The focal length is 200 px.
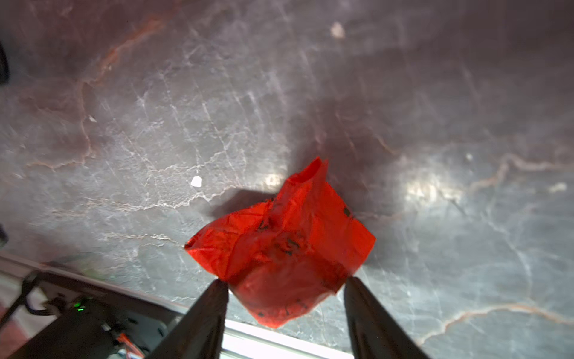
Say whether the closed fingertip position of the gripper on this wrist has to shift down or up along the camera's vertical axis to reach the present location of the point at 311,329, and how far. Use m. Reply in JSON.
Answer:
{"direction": "down", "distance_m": 0.047}

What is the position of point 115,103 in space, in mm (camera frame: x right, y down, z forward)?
(-99, -41, 118)

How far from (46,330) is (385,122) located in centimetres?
30.8

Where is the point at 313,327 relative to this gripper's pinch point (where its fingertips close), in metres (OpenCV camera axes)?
(0.020, 0.044, 0.041)

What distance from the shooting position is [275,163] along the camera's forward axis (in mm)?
102

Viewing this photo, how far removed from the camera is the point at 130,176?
5.40 inches

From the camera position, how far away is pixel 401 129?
81mm

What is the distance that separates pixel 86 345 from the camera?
0.179 meters

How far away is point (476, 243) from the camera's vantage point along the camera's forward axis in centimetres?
8.7

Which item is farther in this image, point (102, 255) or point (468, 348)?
point (102, 255)

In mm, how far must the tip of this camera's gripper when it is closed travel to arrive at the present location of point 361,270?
44

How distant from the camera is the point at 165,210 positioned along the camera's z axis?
139 millimetres

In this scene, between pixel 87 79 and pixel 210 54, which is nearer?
pixel 210 54

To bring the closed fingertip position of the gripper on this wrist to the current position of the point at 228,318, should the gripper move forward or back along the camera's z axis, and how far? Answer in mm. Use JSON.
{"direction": "forward", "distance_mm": 67}

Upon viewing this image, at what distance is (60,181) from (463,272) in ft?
0.907

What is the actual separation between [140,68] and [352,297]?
0.147 metres

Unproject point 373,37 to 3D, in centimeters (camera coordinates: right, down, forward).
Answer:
(3.3, -4.7, 7.3)

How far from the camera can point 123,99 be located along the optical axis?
0.380ft

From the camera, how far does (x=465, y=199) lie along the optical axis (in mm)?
83

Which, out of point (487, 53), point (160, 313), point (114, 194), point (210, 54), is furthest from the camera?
point (160, 313)

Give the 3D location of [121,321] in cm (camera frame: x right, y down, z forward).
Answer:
(-15.8, 13.1, 19.6)

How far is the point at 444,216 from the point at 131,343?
0.910 ft

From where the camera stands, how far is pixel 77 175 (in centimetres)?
15.3

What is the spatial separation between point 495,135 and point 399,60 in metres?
0.043

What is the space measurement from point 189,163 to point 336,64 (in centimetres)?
9.2

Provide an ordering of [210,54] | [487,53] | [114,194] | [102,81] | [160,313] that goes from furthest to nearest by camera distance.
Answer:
[160,313] > [114,194] > [102,81] > [210,54] > [487,53]

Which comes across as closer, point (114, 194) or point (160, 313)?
point (114, 194)
